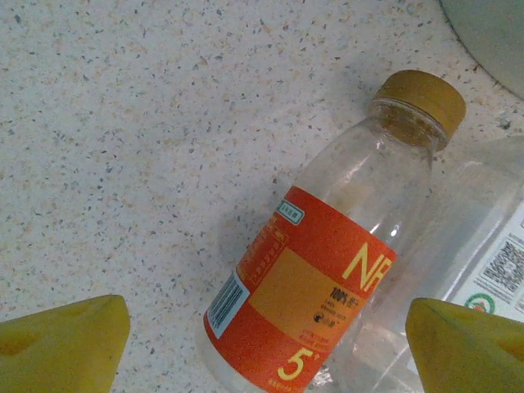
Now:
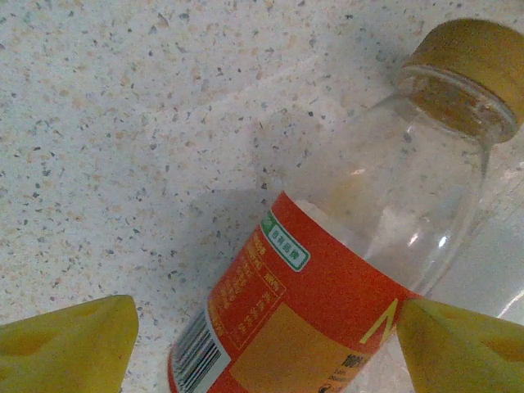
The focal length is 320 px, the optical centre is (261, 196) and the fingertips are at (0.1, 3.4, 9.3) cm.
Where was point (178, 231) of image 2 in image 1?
[207, 216]
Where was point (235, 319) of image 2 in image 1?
[254, 266]
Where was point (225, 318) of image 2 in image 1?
[247, 268]
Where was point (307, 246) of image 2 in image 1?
[304, 209]
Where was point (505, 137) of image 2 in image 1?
[441, 146]
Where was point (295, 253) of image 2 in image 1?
[295, 214]
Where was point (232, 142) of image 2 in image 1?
[251, 147]
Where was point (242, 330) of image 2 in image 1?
[258, 271]
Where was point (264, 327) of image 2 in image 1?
[273, 266]
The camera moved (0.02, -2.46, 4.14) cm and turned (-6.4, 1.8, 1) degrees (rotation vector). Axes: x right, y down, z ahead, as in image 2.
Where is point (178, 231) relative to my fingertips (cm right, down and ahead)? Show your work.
Same point in image 1: (207, 216)
Lens distortion: small
Without the rotation = (207, 216) rotated by (6.4, -1.8, -1) degrees = (197, 181)
Parallax in y = 181 - 231 = -50 px
Pixels from centre = 181 - 196 = -15 px
Depth = (focal length × move down - pixels from centre × move ahead) / parallax = (320 × (-2.46) - (-15) × 4.14) / (-50) = (-787.2 - (-62.1)) / (-50) = -725.1 / (-50) = 14.5 cm
Right of the camera = (x - centre x) × depth / focal length = (178 - 261) × 14.5 / 320 = -3.8 cm
Down from the camera = (y - centre y) × depth / focal length = (231 - 196) × 14.5 / 320 = 1.6 cm
Offset = (right, down, depth) - fingertips = (-3.8, 1.6, 14.5) - (0.1, 3.4, 9.3) = (-3.9, -1.8, 5.2) cm
Between the fingers? no
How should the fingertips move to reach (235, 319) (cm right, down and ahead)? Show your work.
Same point in image 1: (254, 266)
Lens distortion: small
Without the rotation = (254, 266) rotated by (6.4, -1.8, -1) degrees = (245, 230)
Parallax in y = 230 - 319 = -89 px
Pixels from centre = 230 - 196 = 34 px
Depth = (focal length × move down - pixels from centre × move ahead) / parallax = (320 × (-2.46) - 34 × 4.14) / (-89) = (-787.2 - 140.76) / (-89) = -927.96 / (-89) = 10.4 cm
Right of the camera = (x - centre x) × depth / focal length = (235 - 261) × 10.4 / 320 = -0.8 cm
Down from the camera = (y - centre y) × depth / focal length = (319 - 196) × 10.4 / 320 = 4.0 cm
Offset = (right, down, depth) - fingertips = (-0.8, 4.0, 10.4) - (0.1, 3.4, 9.3) = (-0.9, 0.6, 1.1) cm
Between the fingers? maybe
